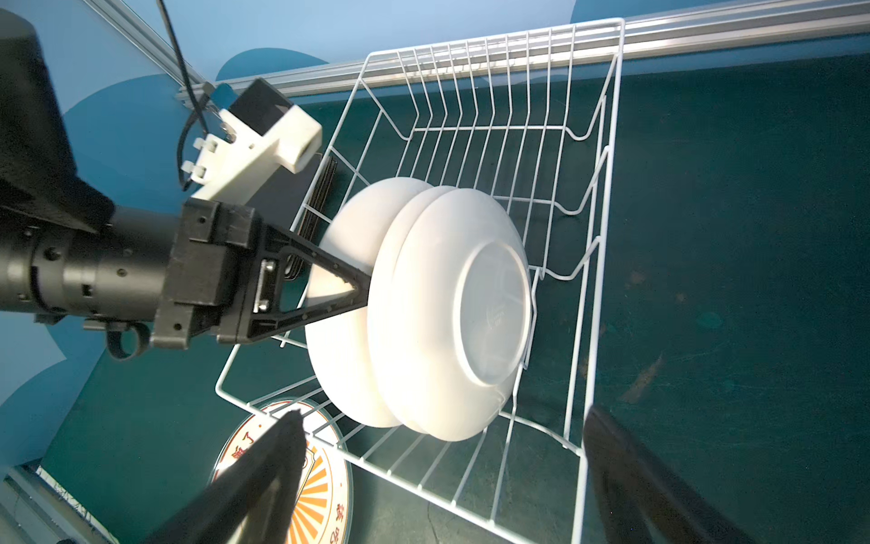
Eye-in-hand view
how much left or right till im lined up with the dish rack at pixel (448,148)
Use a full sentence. The left-right offset of the dish rack with respect to the end effector is 2.3 cm right.
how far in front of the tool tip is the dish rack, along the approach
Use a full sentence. The axial distance from the jaws to the dish rack is 42.0 cm.
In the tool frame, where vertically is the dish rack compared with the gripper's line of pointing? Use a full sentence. According to the wrist camera, the dish rack sits relative to the claw's center line at 0.7 cm up.
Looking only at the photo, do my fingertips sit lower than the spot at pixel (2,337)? Yes.
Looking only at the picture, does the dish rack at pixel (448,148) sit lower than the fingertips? No.
